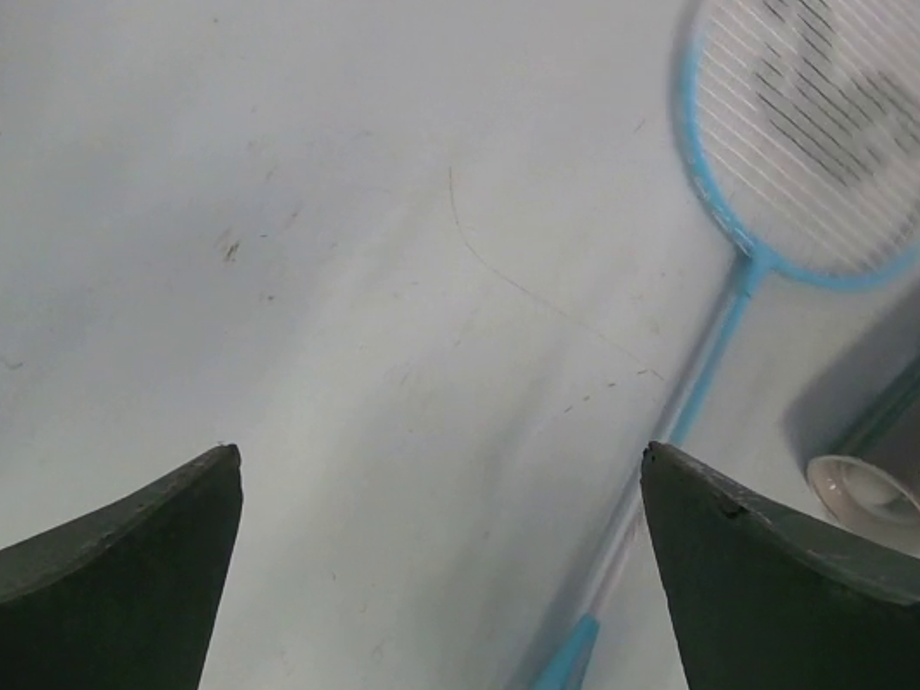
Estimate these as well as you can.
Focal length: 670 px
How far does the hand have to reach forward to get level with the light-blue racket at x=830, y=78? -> around 30.0 centimetres
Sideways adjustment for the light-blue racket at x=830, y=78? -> right 22.9 centimetres
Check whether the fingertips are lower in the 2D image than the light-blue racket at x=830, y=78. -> yes
